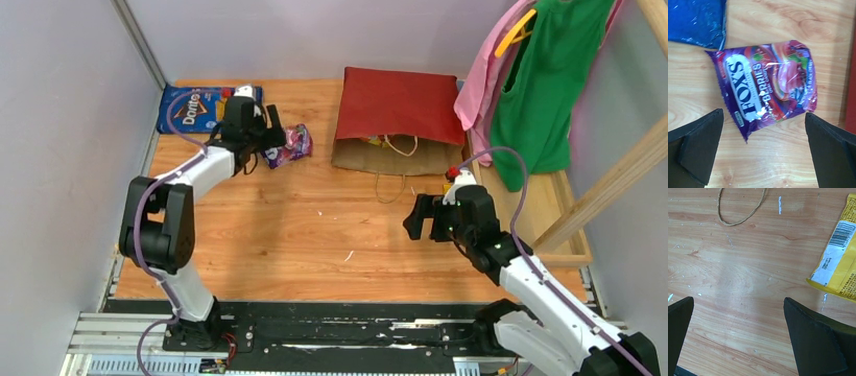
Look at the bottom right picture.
Q1. Do I correct left or right to get aligned with the yellow packet at (845, 266)? Answer in a sentence.
A1. Aligning the TCP with the yellow packet at (845, 266) requires a shift to the right.

Q2. What's the remaining forward stroke to the yellow packet at (845, 266), in centimeters? Answer in a sentence.
A2. The gripper's remaining advance to be level with the yellow packet at (845, 266) is 4.1 cm.

